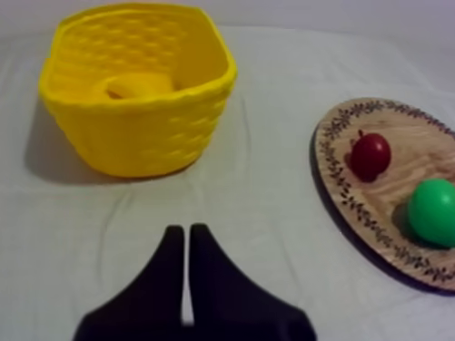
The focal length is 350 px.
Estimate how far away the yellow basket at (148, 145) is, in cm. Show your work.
True size ≈ 18.2 cm
Edge pixels: (39, 90), (232, 90)
Size in the image = 232 - 39 = 193 px
Distance = focal length × true size / size in the image = 350 × 18.2 / 193 = 33.0 cm
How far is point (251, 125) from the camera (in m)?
0.460
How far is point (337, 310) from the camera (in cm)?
27.5
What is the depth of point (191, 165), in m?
0.405
